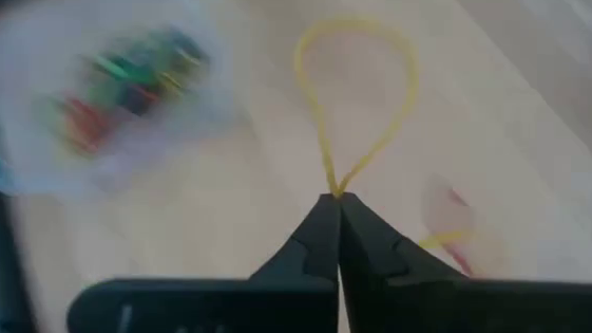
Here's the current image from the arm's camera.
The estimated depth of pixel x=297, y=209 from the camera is 11 inches.
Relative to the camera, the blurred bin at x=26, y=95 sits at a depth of 13 inches.
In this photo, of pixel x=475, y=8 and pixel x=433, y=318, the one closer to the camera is pixel x=433, y=318.
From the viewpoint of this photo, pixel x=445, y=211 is 11 inches away.
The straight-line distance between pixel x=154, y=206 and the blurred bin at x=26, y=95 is 7 inches.
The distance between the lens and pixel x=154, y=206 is 12 inches.
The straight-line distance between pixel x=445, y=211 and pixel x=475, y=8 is 8 inches.
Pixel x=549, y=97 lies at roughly 12 inches from the camera.
